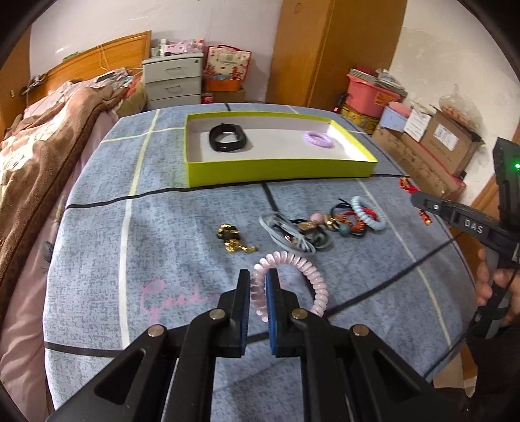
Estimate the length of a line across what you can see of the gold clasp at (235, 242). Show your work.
Real size ≈ 3.3 cm
Opposite edges: (219, 227), (245, 252)
Size in the image = sqrt((245 - 219)^2 + (252 - 227)^2) = 36 px
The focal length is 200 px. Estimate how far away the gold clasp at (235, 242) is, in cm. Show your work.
Depth = focal length * real size / size in the image = 200 * 3.3 / 36 = 18.3 cm
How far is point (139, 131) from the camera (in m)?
0.291
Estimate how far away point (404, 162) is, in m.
0.595
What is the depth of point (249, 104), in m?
0.406
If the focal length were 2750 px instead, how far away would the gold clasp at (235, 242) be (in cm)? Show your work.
Depth = focal length * real size / size in the image = 2750 * 3.3 / 36 = 252.1 cm
